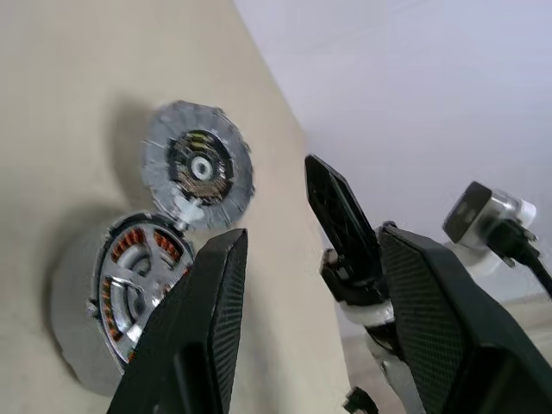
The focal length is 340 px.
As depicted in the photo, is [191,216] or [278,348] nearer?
[191,216]

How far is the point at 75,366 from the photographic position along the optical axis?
142 mm

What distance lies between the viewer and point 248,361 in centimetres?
27.8

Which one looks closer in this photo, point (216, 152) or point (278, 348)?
point (216, 152)

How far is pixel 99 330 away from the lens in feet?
0.471

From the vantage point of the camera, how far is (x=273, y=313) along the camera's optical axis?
0.352m

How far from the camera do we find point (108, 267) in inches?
6.11

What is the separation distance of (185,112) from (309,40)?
53.2 cm

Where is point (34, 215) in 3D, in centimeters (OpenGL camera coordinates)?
(-10.5, -0.2, -14.6)

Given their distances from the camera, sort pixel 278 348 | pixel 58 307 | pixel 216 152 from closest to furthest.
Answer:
pixel 58 307, pixel 216 152, pixel 278 348

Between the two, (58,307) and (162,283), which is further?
(162,283)

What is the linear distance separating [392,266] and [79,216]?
0.488 ft

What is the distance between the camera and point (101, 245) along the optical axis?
15.4 cm

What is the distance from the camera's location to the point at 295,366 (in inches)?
14.33

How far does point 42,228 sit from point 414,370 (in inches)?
6.07

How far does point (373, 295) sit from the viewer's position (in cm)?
22.5

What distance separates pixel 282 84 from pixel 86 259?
0.687 meters

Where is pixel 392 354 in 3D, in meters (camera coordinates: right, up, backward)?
(0.083, -0.103, -0.241)

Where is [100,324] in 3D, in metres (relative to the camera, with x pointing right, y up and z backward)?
(-0.075, -0.049, -0.144)

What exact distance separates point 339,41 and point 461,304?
71.2 cm

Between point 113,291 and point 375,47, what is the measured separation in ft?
2.309

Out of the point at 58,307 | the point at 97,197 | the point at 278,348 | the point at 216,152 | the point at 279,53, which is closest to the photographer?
the point at 58,307

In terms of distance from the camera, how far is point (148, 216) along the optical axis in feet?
0.614
